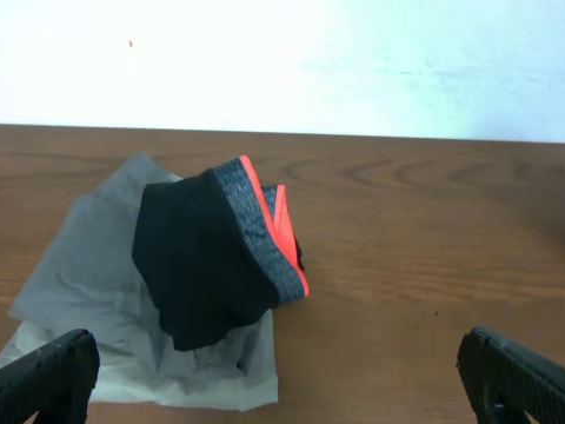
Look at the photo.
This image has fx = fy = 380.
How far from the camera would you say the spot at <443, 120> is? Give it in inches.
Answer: approximately 28.8 inches
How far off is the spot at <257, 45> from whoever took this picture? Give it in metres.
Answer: approximately 0.599 metres
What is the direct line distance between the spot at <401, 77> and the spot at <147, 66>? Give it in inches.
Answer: approximately 16.8 inches
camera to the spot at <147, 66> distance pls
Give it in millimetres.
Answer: approximately 620 millimetres
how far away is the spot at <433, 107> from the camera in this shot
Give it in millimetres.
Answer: approximately 706 millimetres
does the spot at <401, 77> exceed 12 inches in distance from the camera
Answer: yes
